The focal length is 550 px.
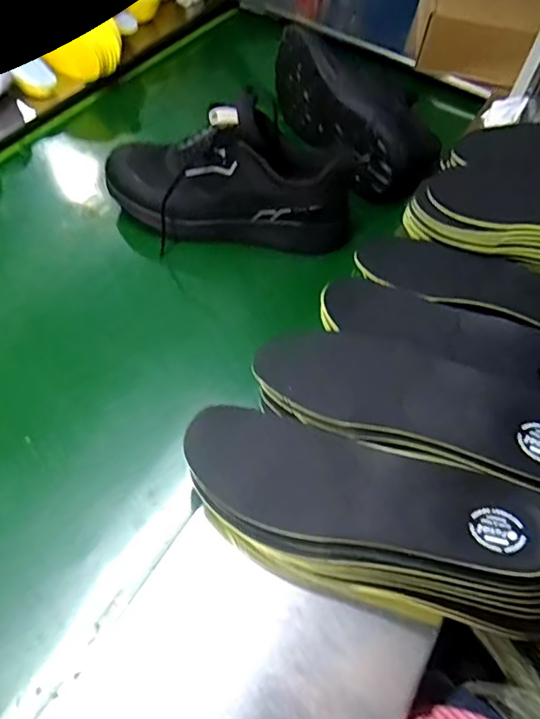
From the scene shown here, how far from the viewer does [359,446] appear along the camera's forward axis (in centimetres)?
49.4

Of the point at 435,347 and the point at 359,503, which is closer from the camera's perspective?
the point at 359,503

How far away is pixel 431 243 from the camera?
27.19 inches

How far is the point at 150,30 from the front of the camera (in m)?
1.050

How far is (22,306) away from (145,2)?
0.641 m

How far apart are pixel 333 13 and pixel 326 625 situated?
2606mm

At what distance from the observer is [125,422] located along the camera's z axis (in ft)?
1.953

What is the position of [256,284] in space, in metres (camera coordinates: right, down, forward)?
(-0.017, -0.097, 0.710)

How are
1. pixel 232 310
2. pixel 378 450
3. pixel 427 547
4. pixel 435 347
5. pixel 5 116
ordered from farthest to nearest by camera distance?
pixel 5 116
pixel 232 310
pixel 435 347
pixel 378 450
pixel 427 547

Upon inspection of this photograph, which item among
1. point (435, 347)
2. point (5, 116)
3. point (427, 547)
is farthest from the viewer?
point (5, 116)

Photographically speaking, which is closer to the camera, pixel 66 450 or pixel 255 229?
pixel 66 450

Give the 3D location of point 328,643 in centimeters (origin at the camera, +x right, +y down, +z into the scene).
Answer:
(4.9, 23.9, 46.2)

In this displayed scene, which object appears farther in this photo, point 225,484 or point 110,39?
point 110,39

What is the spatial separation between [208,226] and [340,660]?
52.3 centimetres

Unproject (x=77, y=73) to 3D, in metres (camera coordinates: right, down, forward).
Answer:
(-0.309, -0.458, 0.879)

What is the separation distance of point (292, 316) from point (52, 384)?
0.288 m

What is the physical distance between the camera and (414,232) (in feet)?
2.319

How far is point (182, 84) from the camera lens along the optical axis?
3.277 ft

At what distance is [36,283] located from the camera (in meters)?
0.685

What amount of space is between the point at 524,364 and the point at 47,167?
2.289 ft

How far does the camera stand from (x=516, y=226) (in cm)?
59.9

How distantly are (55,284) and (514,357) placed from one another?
1.768 feet

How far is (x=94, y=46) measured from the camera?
0.862 metres
